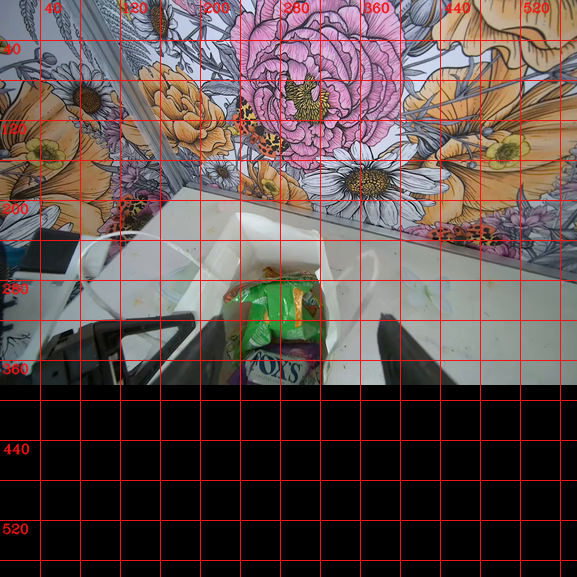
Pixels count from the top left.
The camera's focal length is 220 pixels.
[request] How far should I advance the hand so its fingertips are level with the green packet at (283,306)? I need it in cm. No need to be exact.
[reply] Roughly 12 centimetres
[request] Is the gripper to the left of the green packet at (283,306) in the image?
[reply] No
